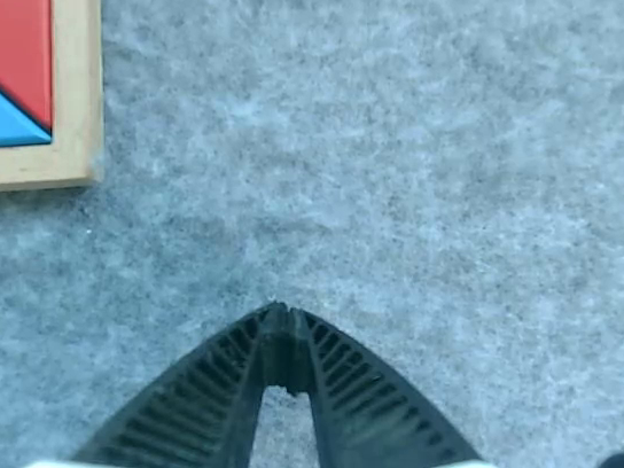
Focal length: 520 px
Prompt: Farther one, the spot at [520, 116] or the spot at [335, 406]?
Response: The spot at [520, 116].

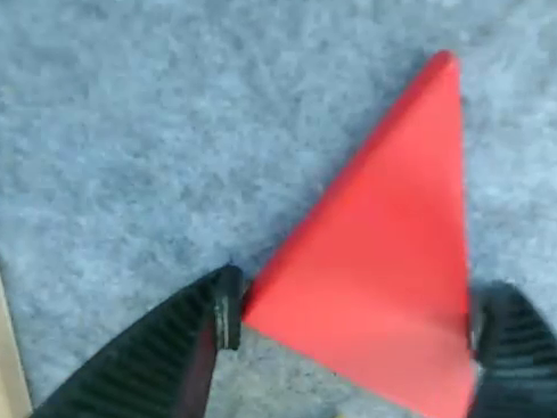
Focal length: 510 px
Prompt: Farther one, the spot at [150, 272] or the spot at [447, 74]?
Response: The spot at [150, 272].

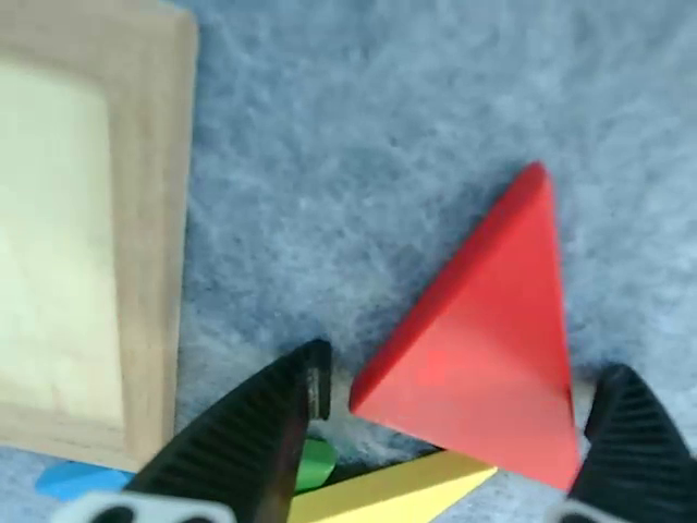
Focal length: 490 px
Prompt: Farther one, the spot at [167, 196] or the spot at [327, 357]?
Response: The spot at [327, 357].

